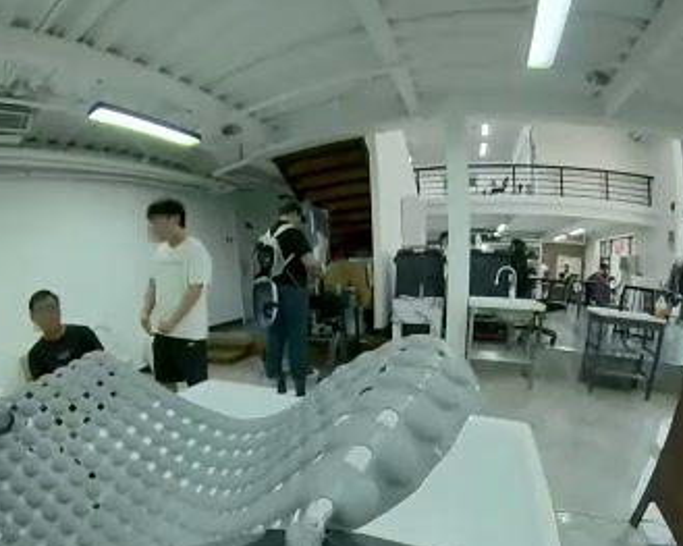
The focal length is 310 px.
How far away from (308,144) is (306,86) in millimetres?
883

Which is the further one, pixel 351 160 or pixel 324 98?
pixel 351 160

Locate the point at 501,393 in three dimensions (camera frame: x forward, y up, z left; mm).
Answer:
(2640, -1028, -1519)

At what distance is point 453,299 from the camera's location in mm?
3230

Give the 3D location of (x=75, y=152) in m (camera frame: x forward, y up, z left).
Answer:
(2.728, 1.471, 2.661)

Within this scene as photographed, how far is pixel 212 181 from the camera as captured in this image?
4.47 meters

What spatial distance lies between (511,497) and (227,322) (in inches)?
198.95

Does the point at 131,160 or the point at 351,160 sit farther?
the point at 351,160

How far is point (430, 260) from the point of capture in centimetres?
360.2

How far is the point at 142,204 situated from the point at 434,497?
4448mm

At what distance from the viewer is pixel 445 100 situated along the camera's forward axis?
3.28 meters

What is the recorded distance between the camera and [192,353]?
6.333ft

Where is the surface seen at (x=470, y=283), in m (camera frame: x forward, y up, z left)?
(3.328, -0.065, -1.363)

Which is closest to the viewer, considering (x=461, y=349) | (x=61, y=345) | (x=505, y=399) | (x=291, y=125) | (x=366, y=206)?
(x=61, y=345)

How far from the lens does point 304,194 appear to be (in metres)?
4.89

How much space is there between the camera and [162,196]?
405.7cm

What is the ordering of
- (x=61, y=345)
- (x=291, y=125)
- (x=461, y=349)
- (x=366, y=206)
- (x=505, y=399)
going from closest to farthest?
(x=61, y=345), (x=505, y=399), (x=461, y=349), (x=291, y=125), (x=366, y=206)

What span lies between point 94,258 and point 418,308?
356.3 cm

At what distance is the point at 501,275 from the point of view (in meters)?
3.20

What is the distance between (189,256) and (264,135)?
2379 millimetres

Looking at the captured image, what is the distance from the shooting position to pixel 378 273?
3.83 m

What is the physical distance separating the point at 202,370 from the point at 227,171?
10.221ft
